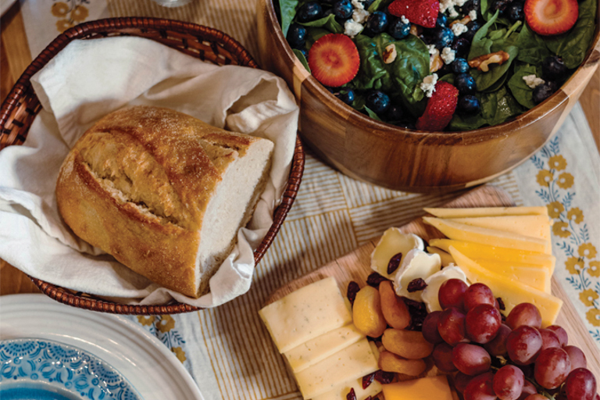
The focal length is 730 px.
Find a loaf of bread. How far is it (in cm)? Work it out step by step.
Position in the image: (162, 192)
Opposite edges: (58, 181), (256, 201)
Size in the image = sqrt((256 - 58)^2 + (201 - 181)^2) = 199 px
True size ≈ 11.8 cm
Depth = focal length * true size / size in the image = 730 * 11.8 / 199 = 43.3 cm
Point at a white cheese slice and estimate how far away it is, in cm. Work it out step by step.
Position in the image: (305, 314)
Opposite edges: (269, 330), (343, 298)
Size in the image = sqrt((343 - 269)^2 + (330 - 298)^2) = 81 px
True size ≈ 5.1 cm
Depth = focal length * true size / size in the image = 730 * 5.1 / 81 = 46.0 cm
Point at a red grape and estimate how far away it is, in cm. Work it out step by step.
Position in the image: (523, 344)
Opposite edges: (517, 364), (530, 326)
Size in the image = sqrt((530 - 517)^2 + (364 - 326)^2) = 40 px
True size ≈ 2.1 cm
Depth = focal length * true size / size in the image = 730 * 2.1 / 40 = 38.3 cm
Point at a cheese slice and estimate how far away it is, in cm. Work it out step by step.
Position in the image: (496, 253)
Opposite edges: (429, 242), (554, 262)
Size in the image = sqrt((554 - 429)^2 + (262 - 242)^2) = 127 px
True size ≈ 8.0 cm
Depth = focal length * true size / size in the image = 730 * 8.0 / 127 = 46.0 cm
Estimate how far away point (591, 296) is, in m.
0.501
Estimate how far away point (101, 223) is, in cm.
43.8
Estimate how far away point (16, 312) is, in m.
0.465
